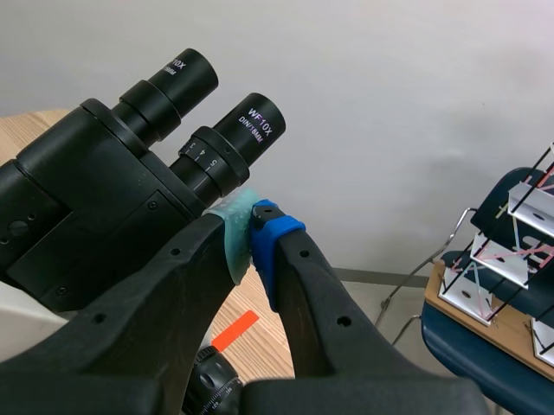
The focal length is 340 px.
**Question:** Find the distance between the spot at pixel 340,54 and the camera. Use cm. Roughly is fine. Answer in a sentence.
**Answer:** Looking through the camera, the spot at pixel 340,54 is about 91 cm away.

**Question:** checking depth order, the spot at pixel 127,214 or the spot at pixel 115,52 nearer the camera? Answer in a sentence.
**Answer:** Comparing how far the spot at pixel 127,214 and the spot at pixel 115,52 are from the camera, the nearer is the spot at pixel 127,214.

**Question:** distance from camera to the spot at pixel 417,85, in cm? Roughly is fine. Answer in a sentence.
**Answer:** The spot at pixel 417,85 appears at a camera distance of 97 cm.

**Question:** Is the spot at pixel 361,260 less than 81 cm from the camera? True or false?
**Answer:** false

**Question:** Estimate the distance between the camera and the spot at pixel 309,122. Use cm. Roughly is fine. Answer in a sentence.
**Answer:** From the lens, the spot at pixel 309,122 is about 104 cm away.

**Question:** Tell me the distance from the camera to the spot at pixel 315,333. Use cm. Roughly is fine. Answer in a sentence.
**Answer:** The distance between the camera and the spot at pixel 315,333 comes out to 6 cm.

